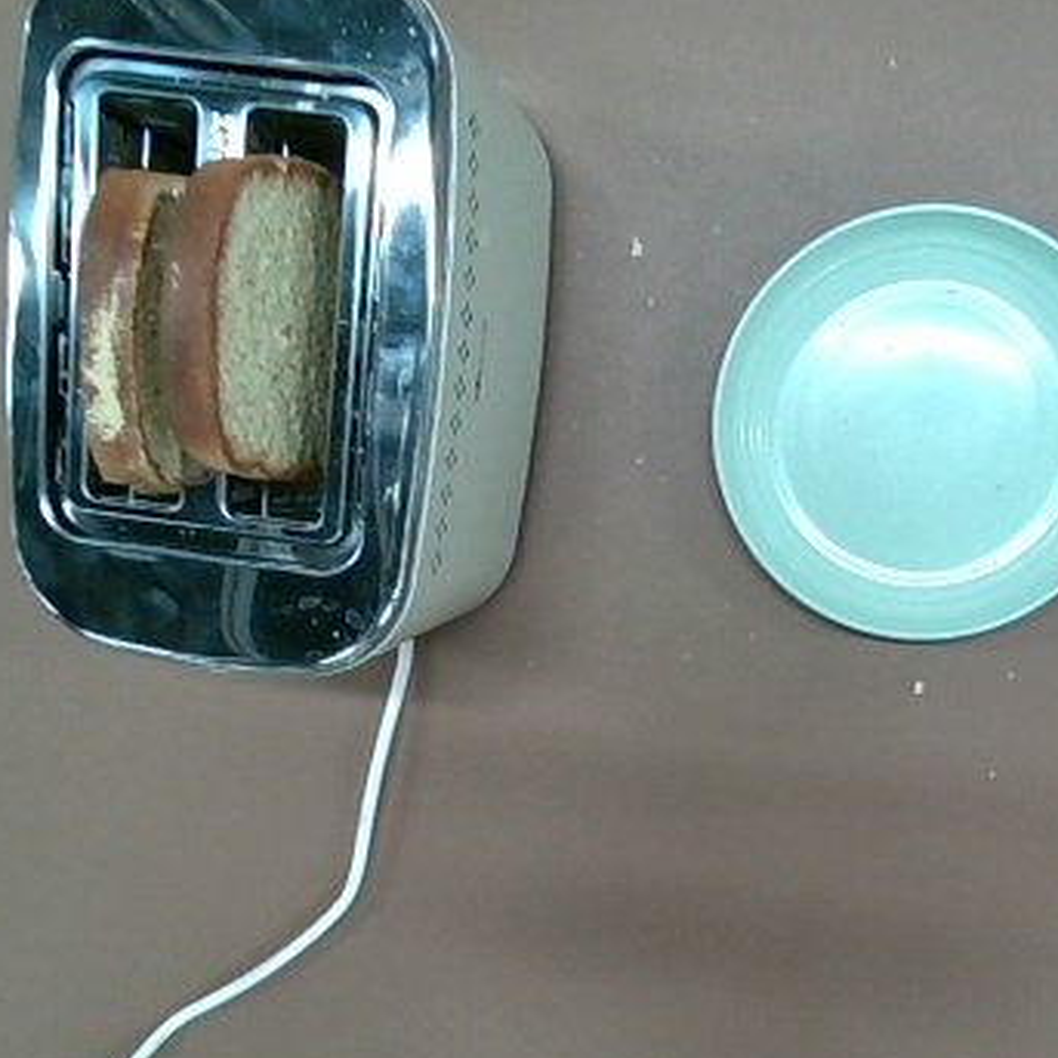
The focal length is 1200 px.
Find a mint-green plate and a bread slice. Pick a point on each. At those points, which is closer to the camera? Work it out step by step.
Mint-green plate: pixel (929, 396), depth ≈ 56.7 cm
Bread slice: pixel (251, 263), depth ≈ 38.3 cm
Comparison: 38.3 < 56.7
Answer: bread slice
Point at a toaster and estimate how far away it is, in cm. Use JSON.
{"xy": [183, 47], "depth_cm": 39.5}
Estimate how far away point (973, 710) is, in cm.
59.9
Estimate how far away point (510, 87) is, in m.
0.56
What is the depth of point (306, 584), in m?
0.43
